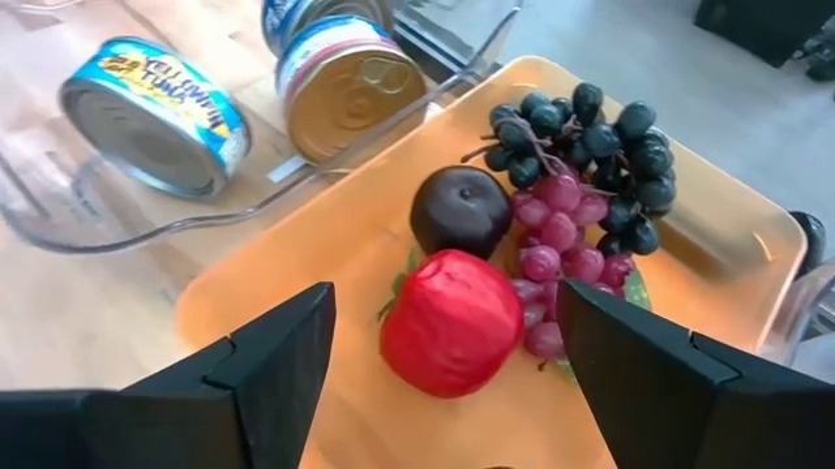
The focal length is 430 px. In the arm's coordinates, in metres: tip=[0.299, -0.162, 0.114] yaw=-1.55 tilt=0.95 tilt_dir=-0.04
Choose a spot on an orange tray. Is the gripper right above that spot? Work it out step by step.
Orange tray: at (744, 215)
Where the gripper would land: (424, 386)
Offset right in the picture ≈ 0.184 m
Offset up in the picture ≈ 0.094 m
Picture right, in the arm's axes = (cos(yaw), sin(yaw)) = (cos(-1.55), sin(-1.55)) = (0.021, -1.000)
Picture up, in the arm's axes = (-sin(yaw), cos(yaw)) = (1.000, 0.021)
Move = offset right × picture right + offset up × picture up = 0.184 × (0.021, -1.000) + 0.094 × (1.000, 0.021) = (0.098, -0.182) m
Target = tip + move = (0.299, -0.162) + (0.098, -0.182) = (0.397, -0.344) m
Distance to move = √(0.098² + (-0.182)²) = 0.207 m
Lined up (within 0.02 m)? 0.207 ≥ 0.02, so no
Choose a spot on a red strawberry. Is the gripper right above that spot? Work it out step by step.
Red strawberry: at (450, 323)
Where the gripper would land: (424, 386)
Offset right in the picture ≈ 0.009 m
Offset up in the picture ≈ 0.021 m
Picture right, in the arm's axes = (cos(yaw), sin(yaw)) = (cos(-1.55), sin(-1.55)) = (0.021, -1.000)
Picture up, in the arm's axes = (-sin(yaw), cos(yaw)) = (1.000, 0.021)
Move = offset right × picture right + offset up × picture up = 0.009 × (0.021, -1.000) + 0.021 × (1.000, 0.021) = (0.021, -0.009) m
Target = tip + move = (0.299, -0.162) + (0.021, -0.009) = (0.320, -0.171) m
Distance to move = √(0.021² + (-0.009)²) = 0.023 m
Lined up (within 0.02 m)? 0.023 ≥ 0.02, so no
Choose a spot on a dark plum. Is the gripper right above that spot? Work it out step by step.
Dark plum: at (459, 211)
Where the gripper would land: (424, 386)
Offset right in the picture ≈ 0.018 m
Offset up in the picture ≈ 0.084 m
Picture right, in the arm's axes = (cos(yaw), sin(yaw)) = (cos(-1.55), sin(-1.55)) = (0.021, -1.000)
Picture up, in the arm's axes = (-sin(yaw), cos(yaw)) = (1.000, 0.021)
Move = offset right × picture right + offset up × picture up = 0.018 × (0.021, -1.000) + 0.084 × (1.000, 0.021) = (0.084, -0.016) m
Target = tip + move = (0.299, -0.162) + (0.084, -0.016) = (0.383, -0.178) m
Distance to move = √(0.084² + (-0.016)²) = 0.086 m
Lined up (within 0.02 m)? 0.086 ≥ 0.02, so no
